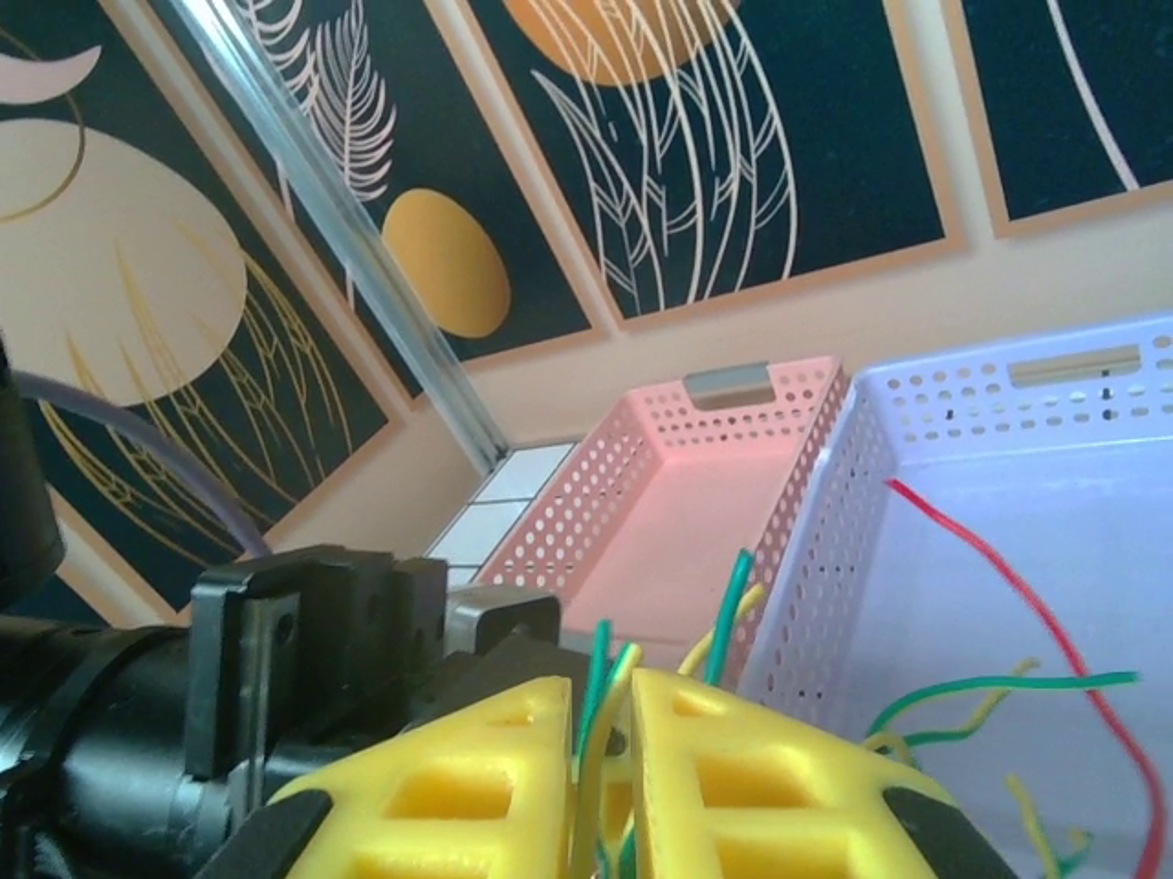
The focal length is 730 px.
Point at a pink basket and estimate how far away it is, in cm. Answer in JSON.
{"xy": [682, 480], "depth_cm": 65.1}
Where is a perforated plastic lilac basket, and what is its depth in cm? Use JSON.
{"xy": [1036, 438], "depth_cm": 47.7}
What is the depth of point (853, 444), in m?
0.48
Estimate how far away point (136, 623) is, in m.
0.64
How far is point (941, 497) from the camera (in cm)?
48.6
